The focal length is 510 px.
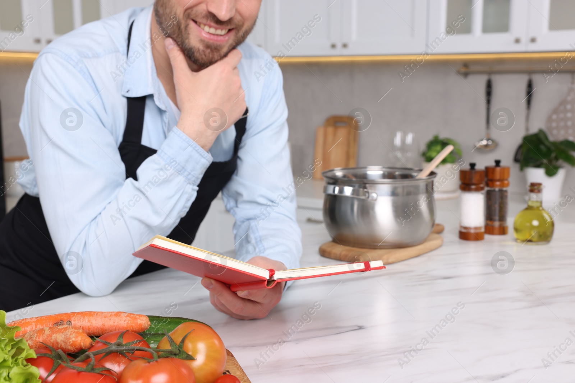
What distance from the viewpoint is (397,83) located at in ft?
8.64

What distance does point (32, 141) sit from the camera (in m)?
0.97

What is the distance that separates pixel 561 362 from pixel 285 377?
377 millimetres

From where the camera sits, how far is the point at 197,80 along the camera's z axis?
101 centimetres

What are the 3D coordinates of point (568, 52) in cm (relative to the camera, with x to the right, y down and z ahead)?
(118, -58, 215)

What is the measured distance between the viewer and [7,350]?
439mm

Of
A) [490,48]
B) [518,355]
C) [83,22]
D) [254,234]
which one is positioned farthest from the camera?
[83,22]

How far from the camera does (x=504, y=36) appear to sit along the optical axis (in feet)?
6.65

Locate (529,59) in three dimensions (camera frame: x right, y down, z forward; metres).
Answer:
(1.08, -0.59, 2.29)

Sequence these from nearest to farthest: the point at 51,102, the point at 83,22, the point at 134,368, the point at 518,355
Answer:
1. the point at 134,368
2. the point at 518,355
3. the point at 51,102
4. the point at 83,22

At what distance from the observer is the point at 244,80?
1.19 metres

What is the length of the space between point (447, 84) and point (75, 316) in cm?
224

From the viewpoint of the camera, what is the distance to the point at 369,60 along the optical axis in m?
2.65

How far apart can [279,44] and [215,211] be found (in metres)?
0.86

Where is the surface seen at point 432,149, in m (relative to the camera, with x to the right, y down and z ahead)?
(0.67, -0.19, 2.38)

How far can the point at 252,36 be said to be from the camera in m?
2.51

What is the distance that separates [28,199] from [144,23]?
46 cm

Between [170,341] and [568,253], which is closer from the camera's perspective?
[170,341]

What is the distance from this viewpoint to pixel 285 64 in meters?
2.88

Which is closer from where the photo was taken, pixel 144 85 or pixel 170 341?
pixel 170 341

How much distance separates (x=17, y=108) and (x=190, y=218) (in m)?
2.12

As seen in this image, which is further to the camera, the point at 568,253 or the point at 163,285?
the point at 568,253

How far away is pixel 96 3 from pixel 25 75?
0.64 meters
